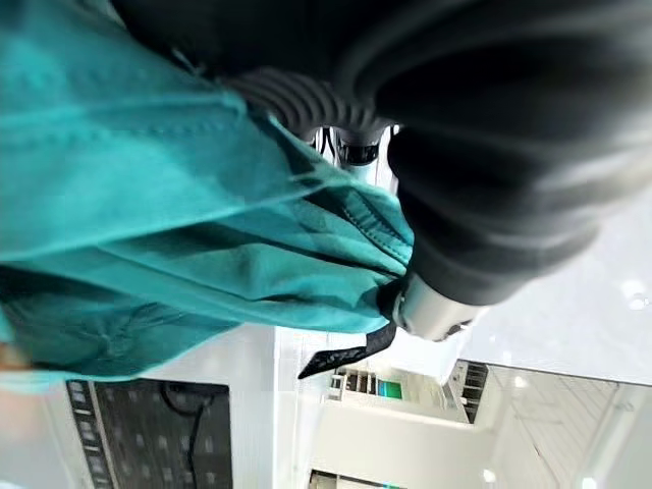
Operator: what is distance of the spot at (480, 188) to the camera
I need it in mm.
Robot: 65 millimeters.
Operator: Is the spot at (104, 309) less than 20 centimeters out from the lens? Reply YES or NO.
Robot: YES.
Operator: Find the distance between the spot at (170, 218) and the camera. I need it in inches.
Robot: 4.4 inches.
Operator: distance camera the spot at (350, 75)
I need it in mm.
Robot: 63 millimeters.
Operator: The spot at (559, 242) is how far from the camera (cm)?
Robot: 7.0 centimeters.
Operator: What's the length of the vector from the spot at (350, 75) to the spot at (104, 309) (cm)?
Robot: 14.7 centimeters.
